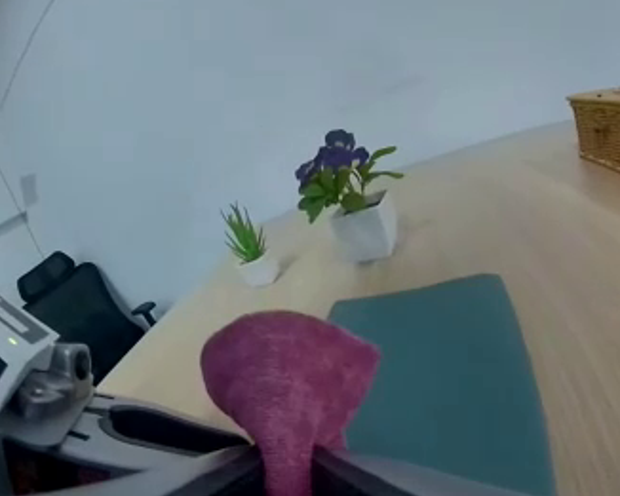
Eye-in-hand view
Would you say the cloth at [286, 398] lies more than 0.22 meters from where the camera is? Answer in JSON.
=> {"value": false}
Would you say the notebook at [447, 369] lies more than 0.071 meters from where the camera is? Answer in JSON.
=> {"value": true}
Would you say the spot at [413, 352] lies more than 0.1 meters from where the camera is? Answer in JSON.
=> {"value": true}
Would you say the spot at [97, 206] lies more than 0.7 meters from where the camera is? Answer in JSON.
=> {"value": true}
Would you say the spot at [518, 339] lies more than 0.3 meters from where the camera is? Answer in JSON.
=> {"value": false}
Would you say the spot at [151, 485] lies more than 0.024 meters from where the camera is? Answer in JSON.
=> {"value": true}
